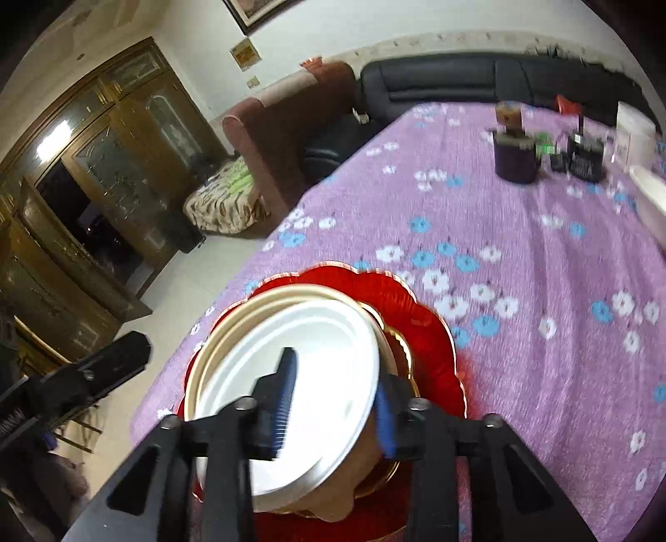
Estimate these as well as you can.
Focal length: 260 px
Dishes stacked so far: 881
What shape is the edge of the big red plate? Scalloped, like flower petals
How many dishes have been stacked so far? 881 dishes
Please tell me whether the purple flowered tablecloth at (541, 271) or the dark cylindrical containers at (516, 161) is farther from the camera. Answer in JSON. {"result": "dark cylindrical containers"}
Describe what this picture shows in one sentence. A gripper is over a stack of white and cream dishes on a red plate, on a table with a purple flowered cloth, with a black sofa and wooden doors in the background.
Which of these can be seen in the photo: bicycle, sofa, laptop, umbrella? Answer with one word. Sofa
